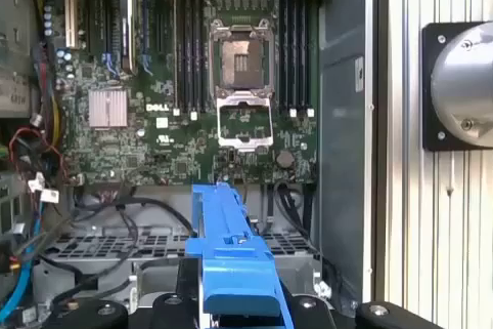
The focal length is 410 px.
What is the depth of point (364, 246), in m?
0.354
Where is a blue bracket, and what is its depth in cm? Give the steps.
Location: (241, 286)
Edges: (202, 289), (278, 276)
Span in pixels = √((278 - 202)² + (289 - 276)²) = 77 px
Actual span ≈ 2.1 cm
Distance = focal length · actual span / span in pixels = 410 · 2.1 / 77 = 11.2 cm
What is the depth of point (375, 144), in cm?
35.0
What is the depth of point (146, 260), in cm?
39.8
